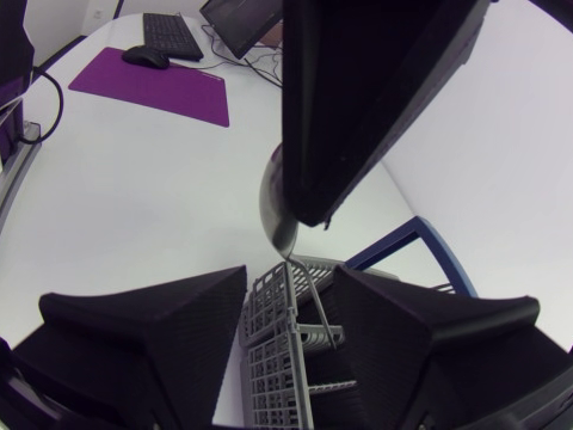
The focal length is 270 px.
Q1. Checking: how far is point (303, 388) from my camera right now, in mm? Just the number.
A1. 153

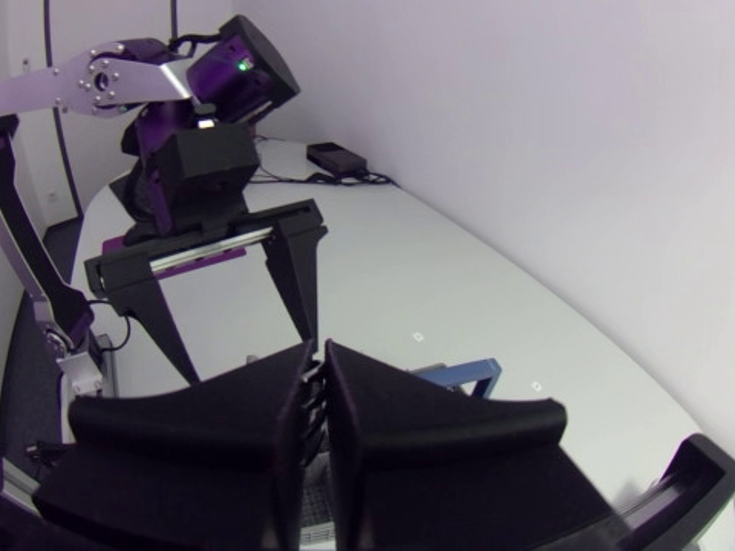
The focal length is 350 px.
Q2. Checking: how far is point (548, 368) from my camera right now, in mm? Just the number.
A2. 565

